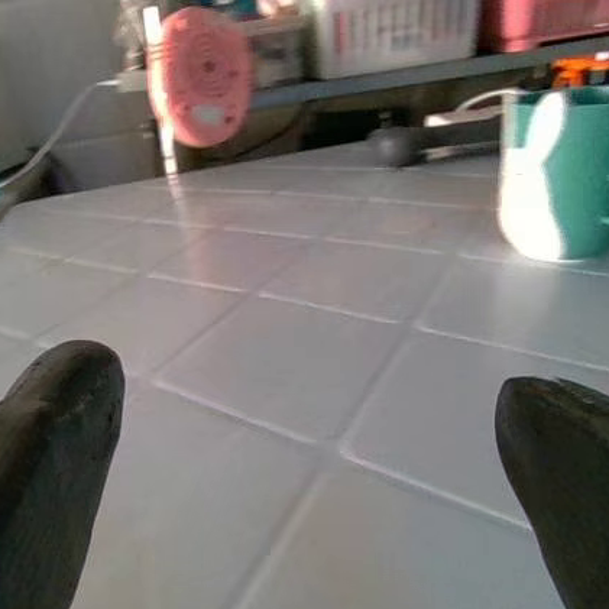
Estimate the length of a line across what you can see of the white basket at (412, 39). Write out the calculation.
Real size ~ 22.0 cm
Endpoints: (314, 39), (475, 39)
Apparent size = 475 - 314 = 161 px
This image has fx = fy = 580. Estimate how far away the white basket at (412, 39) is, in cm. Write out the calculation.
Depth = focal length * real size / apparent size = 580 * 22.0 / 161 = 79.3 cm
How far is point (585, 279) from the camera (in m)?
0.342
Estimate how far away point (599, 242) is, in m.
0.349
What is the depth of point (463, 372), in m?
0.270
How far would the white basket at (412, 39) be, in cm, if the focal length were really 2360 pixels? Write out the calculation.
Depth = focal length * real size / apparent size = 2360 * 22.0 / 161 = 322.5 cm
